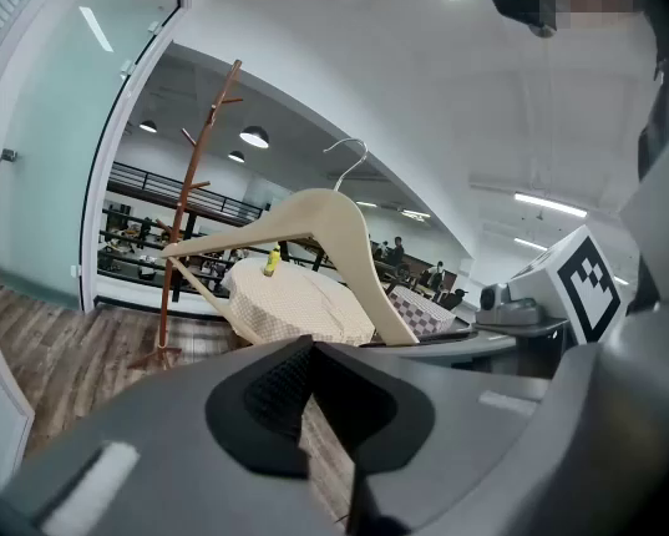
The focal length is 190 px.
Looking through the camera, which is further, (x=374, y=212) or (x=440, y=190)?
(x=374, y=212)

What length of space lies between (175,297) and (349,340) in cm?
158.8

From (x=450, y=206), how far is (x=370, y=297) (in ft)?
14.88

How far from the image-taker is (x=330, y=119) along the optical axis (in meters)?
1.53

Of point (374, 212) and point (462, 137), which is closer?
point (462, 137)

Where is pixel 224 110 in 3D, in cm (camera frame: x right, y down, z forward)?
(-300.5, -441.5, 366.4)

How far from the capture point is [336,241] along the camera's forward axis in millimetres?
155

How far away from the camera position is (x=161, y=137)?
11.787 ft

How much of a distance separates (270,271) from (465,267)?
23.431 feet

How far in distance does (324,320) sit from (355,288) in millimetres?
880

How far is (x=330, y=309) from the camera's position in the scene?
115.0 cm

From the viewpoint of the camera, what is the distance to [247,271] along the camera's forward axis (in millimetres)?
1151

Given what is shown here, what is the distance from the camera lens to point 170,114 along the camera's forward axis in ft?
10.29

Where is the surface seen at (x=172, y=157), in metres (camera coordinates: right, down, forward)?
(-5.186, -3.493, 4.134)

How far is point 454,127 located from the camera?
2.45 metres

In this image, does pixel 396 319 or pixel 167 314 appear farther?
pixel 167 314

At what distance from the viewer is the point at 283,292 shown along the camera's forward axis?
1.10 m

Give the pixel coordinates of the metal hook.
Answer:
(365, 152)
